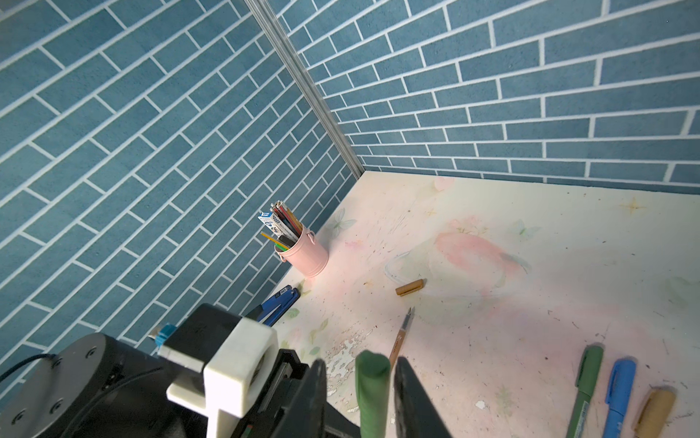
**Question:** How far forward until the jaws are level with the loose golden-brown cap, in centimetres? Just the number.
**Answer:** 33.0

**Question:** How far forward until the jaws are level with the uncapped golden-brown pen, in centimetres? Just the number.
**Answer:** 25.6

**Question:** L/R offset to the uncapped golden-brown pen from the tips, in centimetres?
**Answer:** right by 8.5

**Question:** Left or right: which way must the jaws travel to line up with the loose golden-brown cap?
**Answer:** right

